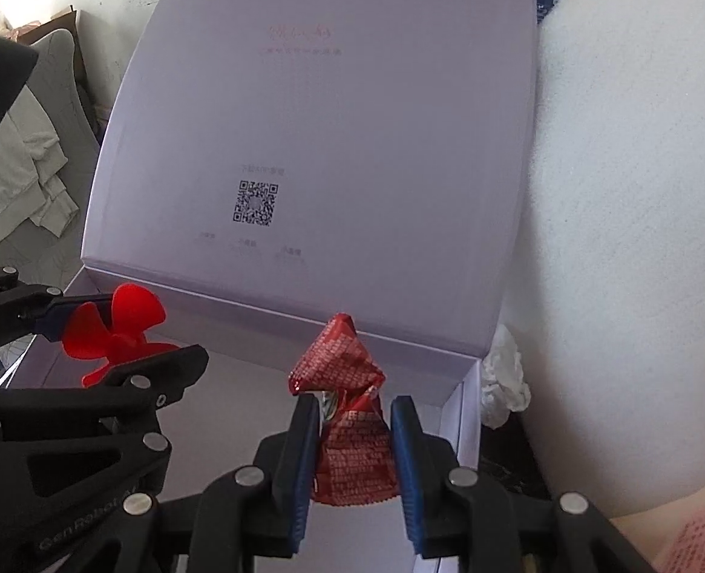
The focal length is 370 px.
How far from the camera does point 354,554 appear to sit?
0.140 meters

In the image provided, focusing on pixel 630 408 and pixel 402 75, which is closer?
pixel 630 408

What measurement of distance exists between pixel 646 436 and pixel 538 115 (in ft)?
0.457

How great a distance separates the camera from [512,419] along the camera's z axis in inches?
7.43

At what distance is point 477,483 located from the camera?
2.78 inches

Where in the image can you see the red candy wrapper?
[348, 421]

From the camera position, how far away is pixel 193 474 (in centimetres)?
16.0

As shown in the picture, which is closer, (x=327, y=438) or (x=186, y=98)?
(x=327, y=438)

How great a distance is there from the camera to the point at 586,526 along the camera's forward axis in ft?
0.171

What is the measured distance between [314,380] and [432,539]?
0.067 metres

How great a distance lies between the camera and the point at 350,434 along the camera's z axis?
0.105m

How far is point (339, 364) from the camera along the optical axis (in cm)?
11.9

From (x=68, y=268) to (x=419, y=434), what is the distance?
776mm

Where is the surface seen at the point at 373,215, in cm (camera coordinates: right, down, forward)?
(0.9, -2.9, 14.9)

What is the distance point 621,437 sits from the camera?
0.112 m

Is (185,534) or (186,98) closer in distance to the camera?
(185,534)

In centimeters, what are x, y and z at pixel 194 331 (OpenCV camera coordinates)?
(-8.8, 2.4, 19.3)

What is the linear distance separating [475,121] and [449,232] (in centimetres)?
5.0
